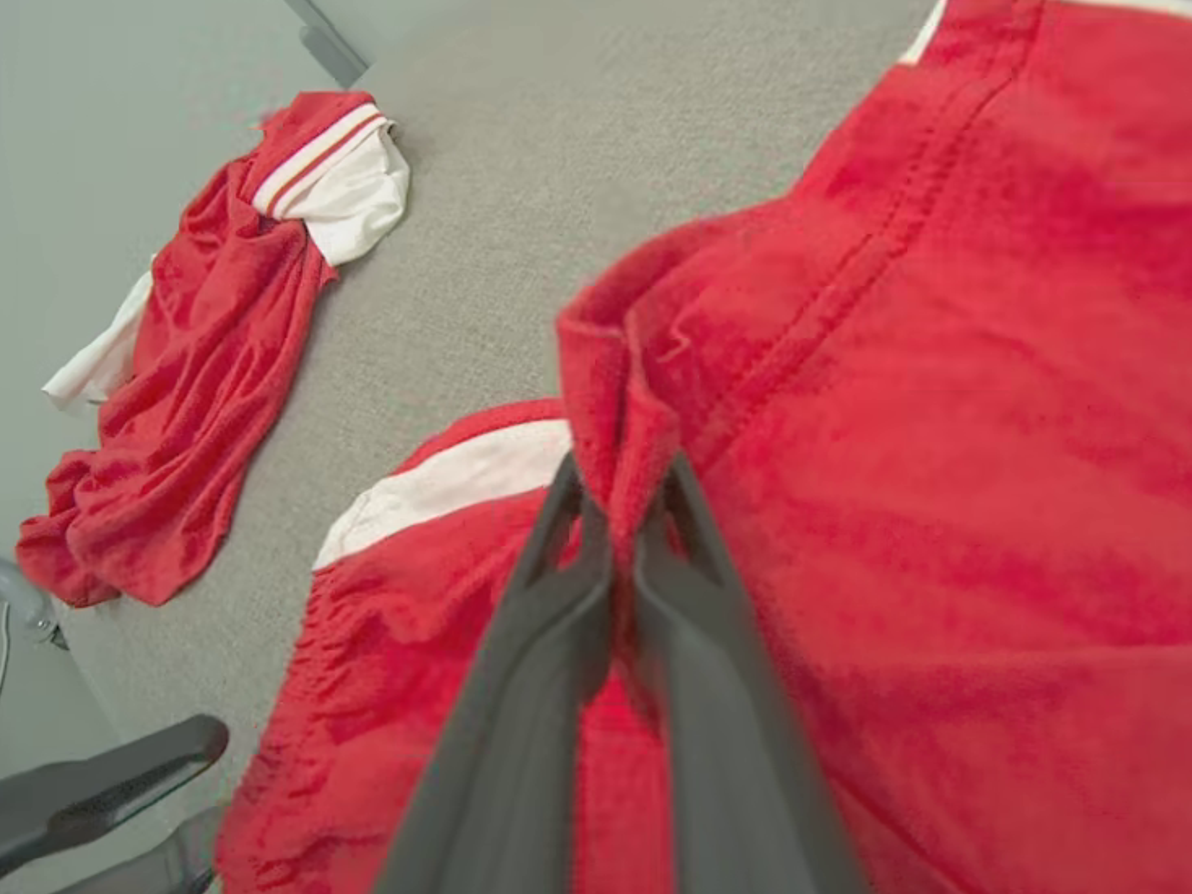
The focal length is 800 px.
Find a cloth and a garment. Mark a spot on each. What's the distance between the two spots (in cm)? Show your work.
Cloth: at (295, 210), depth ≈ 36.3 cm
Garment: at (1104, 246), depth ≈ 12.7 cm
Gap in the image plane ≈ 22.5 cm
Depth gap = 36.3 - 12.7 = 23.6 cm
Distance = sqrt(gap in the image plane^2 + depth gap^2) = sqrt(22.5^2 + 23.6^2) = 32.6 cm
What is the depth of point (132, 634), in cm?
34.6
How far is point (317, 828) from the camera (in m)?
0.15
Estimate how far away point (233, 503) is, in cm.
31.7
